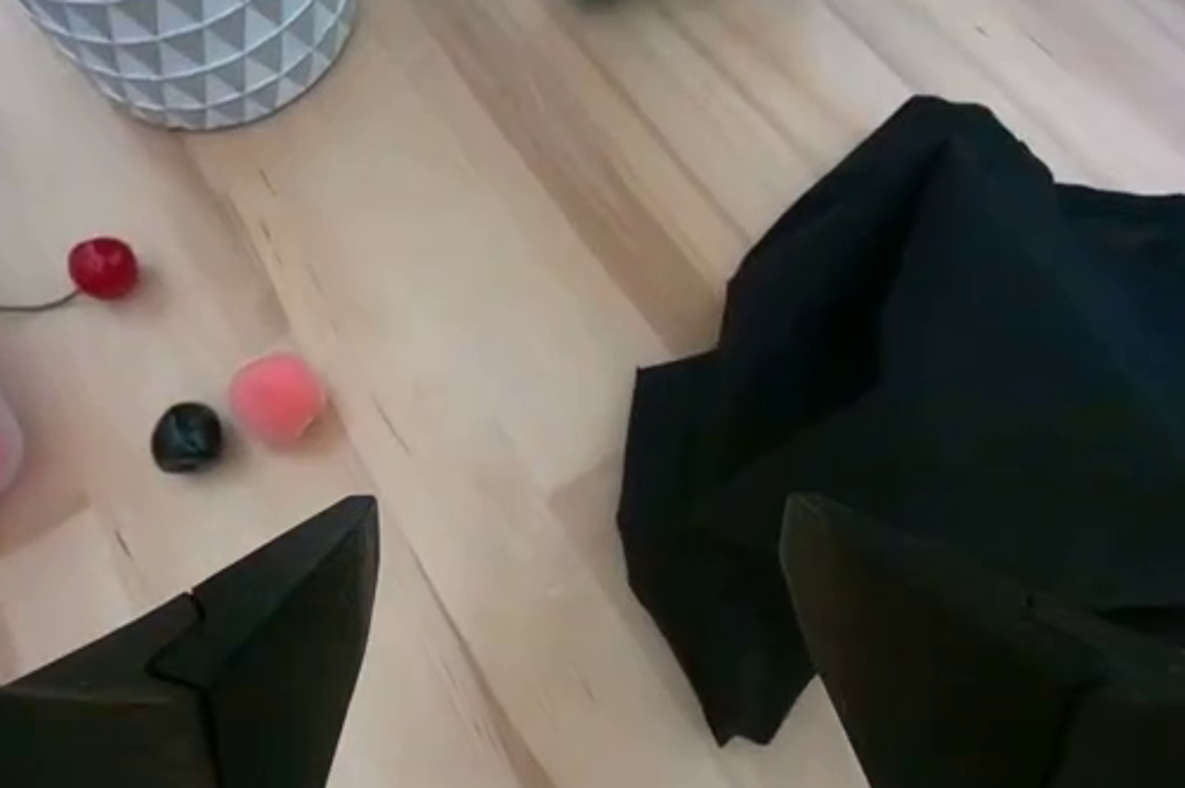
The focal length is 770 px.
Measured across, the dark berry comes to 2.3 cm.
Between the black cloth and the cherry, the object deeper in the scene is the cherry.
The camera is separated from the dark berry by 26.0 cm.
